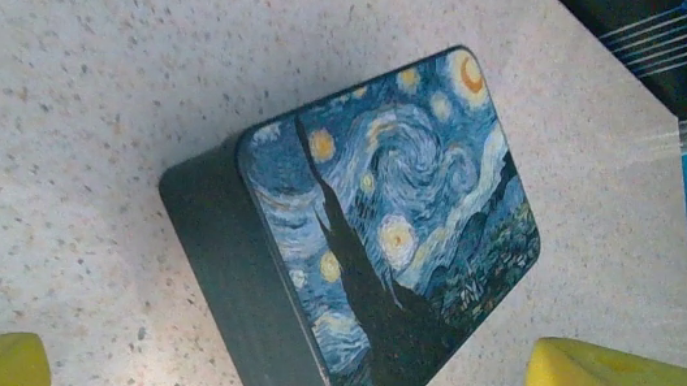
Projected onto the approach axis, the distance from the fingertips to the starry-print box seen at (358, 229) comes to eleven centimetres.
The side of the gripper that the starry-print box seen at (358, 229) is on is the right.
